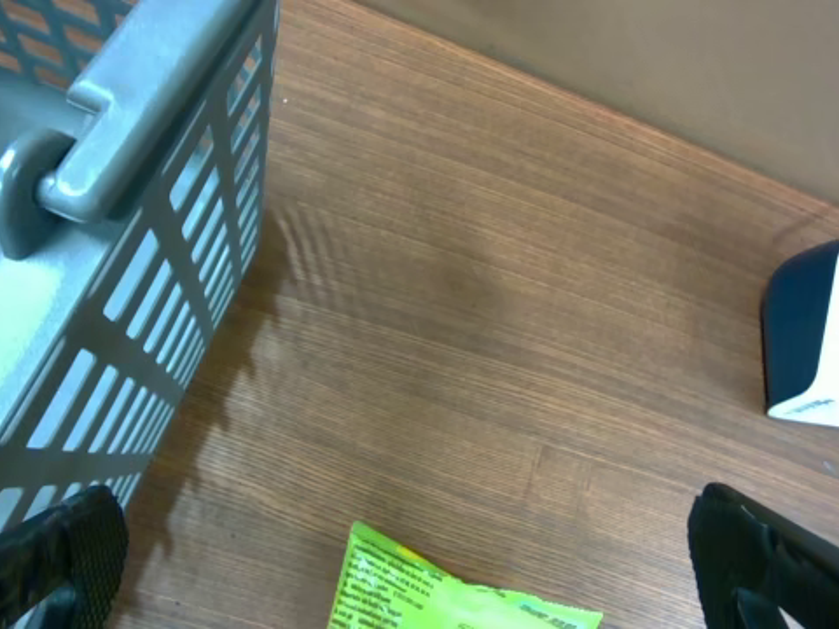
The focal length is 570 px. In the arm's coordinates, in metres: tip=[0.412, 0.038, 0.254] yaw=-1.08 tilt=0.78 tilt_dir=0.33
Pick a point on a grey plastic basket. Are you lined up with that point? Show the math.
Grey plastic basket: pixel (56, 208)
Spot straight below the gripper: (340, 503)
Gap right in the picture ~ -0.073 m
Gap up in the picture ~ 0.059 m
Picture right, in the arm's axes = (cos(yaw), sin(yaw)) = (cos(-1.08), sin(-1.08)) = (0.471, -0.882)
Picture up, in the arm's axes = (-sin(yaw), cos(yaw)) = (0.882, 0.471)
Move = gap right * picture right + gap up * picture up = -0.073 * (0.471, -0.882) + 0.059 * (0.882, 0.471) = (0.018, 0.092) m
Target = tip + move = (0.412, 0.038) + (0.018, 0.092) = (0.430, 0.130) m
Length of the move = sqrt(0.018**2 + 0.092**2) = 0.094 m
Lined up (within 0.02 m)? 0.094 >= 0.02, so no
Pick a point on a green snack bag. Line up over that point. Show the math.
Green snack bag: pixel (395, 593)
Spot straight below the gripper: (340, 503)
Gap right in the picture ~ 0.030 m
Gap up in the picture ~ -0.047 m
Picture right, in the arm's axes = (cos(yaw), sin(yaw)) = (cos(-1.08), sin(-1.08)) = (0.471, -0.882)
Picture up, in the arm's axes = (-sin(yaw), cos(yaw)) = (0.882, 0.471)
Move = gap right * picture right + gap up * picture up = 0.030 * (0.471, -0.882) + (-0.047) * (0.882, 0.471) = (-0.027, -0.049) m
Target = tip + move = (0.412, 0.038) + (-0.027, -0.049) = (0.385, -0.011) m
Length of the move = sqrt((-0.027)**2 + (-0.049)**2) = 0.056 m
Lined up to begin with (within 0.02 m)? 0.056 >= 0.02, so no
